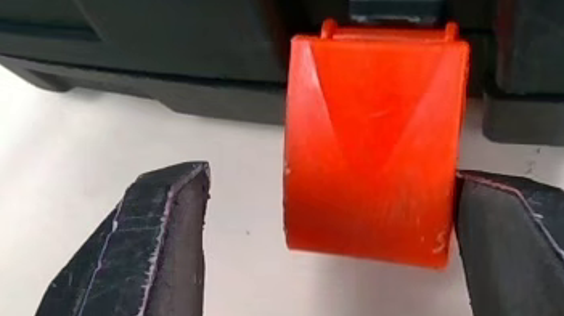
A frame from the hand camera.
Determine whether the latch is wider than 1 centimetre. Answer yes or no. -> Yes
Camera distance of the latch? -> 9.8 centimetres
